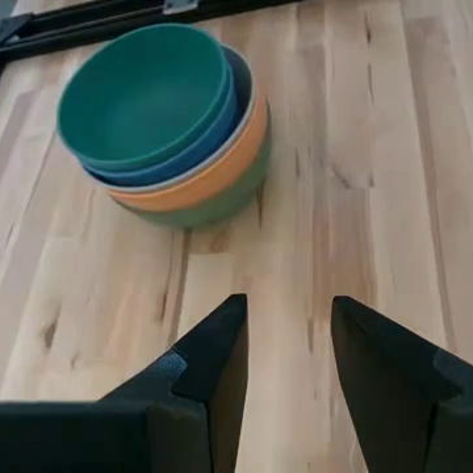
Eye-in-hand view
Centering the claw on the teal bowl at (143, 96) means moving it 11.5 cm left and 4.7 cm up.
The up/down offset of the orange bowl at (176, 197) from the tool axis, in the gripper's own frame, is 2.8 cm down.
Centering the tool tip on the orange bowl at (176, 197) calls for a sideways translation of 7.2 cm left.
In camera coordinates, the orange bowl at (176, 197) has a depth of 33.7 cm.
